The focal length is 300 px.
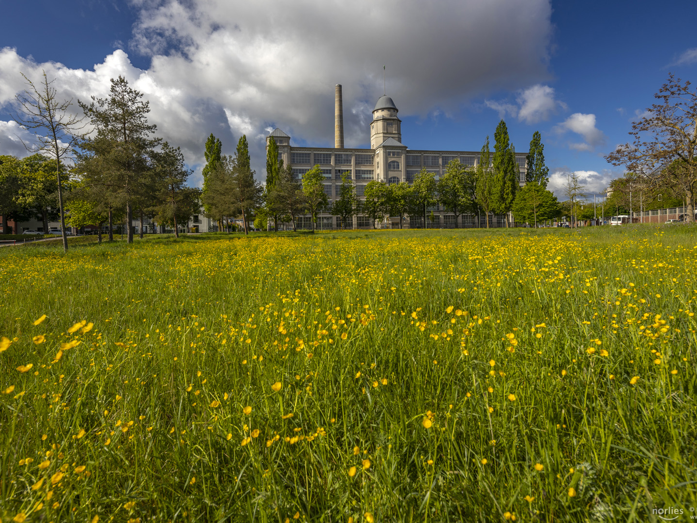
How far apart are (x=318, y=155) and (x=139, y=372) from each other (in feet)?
261

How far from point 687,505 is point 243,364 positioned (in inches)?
87.8

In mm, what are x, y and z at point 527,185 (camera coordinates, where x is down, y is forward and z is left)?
(-12929, 51122, -30331)

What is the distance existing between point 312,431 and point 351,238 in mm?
20273

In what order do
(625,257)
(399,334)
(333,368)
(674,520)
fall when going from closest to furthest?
(674,520)
(333,368)
(399,334)
(625,257)

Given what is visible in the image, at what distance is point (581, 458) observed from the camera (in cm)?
130

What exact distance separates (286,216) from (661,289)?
4897cm

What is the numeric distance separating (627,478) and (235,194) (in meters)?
37.2

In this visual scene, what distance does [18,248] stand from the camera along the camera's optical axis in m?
14.8

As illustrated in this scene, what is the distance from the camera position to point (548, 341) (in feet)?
7.06

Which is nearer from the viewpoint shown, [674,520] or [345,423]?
[674,520]

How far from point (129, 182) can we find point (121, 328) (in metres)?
23.8

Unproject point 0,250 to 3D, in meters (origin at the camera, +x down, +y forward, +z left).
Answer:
(-0.52, 13.78, 16.56)

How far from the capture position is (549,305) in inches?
127

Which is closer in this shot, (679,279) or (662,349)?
(662,349)

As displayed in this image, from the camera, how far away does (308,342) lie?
2.36 meters

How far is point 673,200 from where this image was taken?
60.3m

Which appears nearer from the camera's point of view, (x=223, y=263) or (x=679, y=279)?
(x=679, y=279)

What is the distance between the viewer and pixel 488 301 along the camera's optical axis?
3.58m

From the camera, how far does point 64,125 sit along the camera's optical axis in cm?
1216

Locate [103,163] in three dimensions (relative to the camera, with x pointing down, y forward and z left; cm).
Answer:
(-696, 2085, 1748)

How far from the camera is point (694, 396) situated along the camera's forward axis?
1.49m

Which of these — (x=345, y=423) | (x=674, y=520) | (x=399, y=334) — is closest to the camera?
(x=674, y=520)
